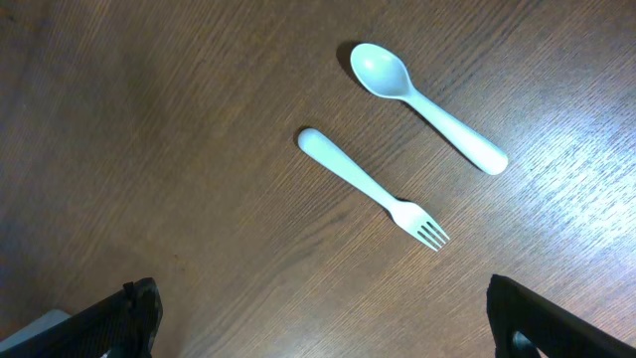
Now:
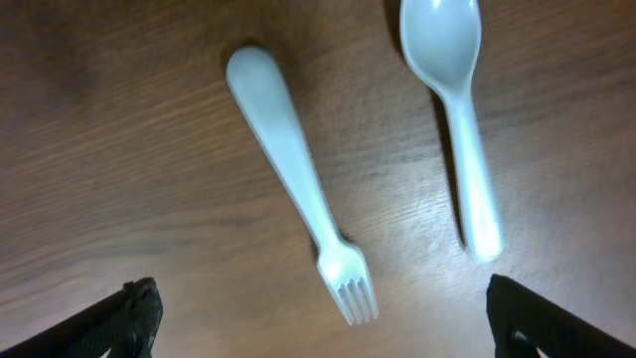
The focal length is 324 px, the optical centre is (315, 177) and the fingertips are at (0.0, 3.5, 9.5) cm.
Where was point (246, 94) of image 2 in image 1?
[312, 150]
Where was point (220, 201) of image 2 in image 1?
[326, 210]
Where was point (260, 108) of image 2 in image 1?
[321, 153]
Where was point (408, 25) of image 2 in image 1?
[363, 78]
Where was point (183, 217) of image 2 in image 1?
[312, 227]
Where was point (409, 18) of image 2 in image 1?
[361, 75]
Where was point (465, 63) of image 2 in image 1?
[403, 80]
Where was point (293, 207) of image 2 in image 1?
[364, 194]
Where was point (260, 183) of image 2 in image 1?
[341, 190]
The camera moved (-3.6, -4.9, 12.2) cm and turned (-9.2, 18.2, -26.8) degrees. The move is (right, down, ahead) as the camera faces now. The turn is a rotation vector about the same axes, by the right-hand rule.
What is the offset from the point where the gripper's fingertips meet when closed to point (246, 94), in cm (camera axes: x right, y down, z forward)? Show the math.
Match in image 1: (312, 150)
Lens distortion: small
With the camera's turn undone = (312, 150) rotated by (9.2, -18.2, 26.8) degrees = (234, 72)
Shift in y = 72 − 94 = -22 px
Pixels from centre = 72 − 177 = -105 px
Depth = (focal length × move down − pixels from centre × move ahead) / shift = (324 × (-4.9) − (-105) × 12.2) / (-22) = (-1587.6 − (-1281)) / (-22) = -306.6 / (-22) = 13.9 cm
Right of the camera = (x − centre x) × depth / focal length = (246 − 315) × 13.9 / 324 = -3.0 cm
Down from the camera = (y − centre y) × depth / focal length = (94 − 177) × 13.9 / 324 = -3.6 cm
Offset = (right, down, depth) − fingertips = (-3.0, -3.6, 13.9) − (0.0, 3.5, 9.5) = (-3.0, -7.1, 4.4) cm
If I closed now, would that point be between the fingertips? no
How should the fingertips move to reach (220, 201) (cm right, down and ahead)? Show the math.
Match in image 1: (326, 210)
Lens distortion: small
With the camera's turn undone = (326, 210) rotated by (9.2, -18.2, 26.8) degrees = (220, 136)
Shift in y = 136 − 201 = -65 px
Pixels from centre = 136 − 177 = -41 px
Depth = (focal length × move down − pixels from centre × move ahead) / shift = (324 × (-4.9) − (-41) × 12.2) / (-65) = (-1587.6 − (-500.2)) / (-65) = -1087.4 / (-65) = 16.7 cm
Right of the camera = (x − centre x) × depth / focal length = (220 − 315) × 16.7 / 324 = -4.9 cm
Down from the camera = (y − centre y) × depth / focal length = (201 − 177) × 16.7 / 324 = 1.2 cm
Offset = (right, down, depth) − fingertips = (-4.9, 1.2, 16.7) − (0.0, 3.5, 9.5) = (-4.9, -2.3, 7.2) cm
If I closed now, would that point be between the fingertips? no
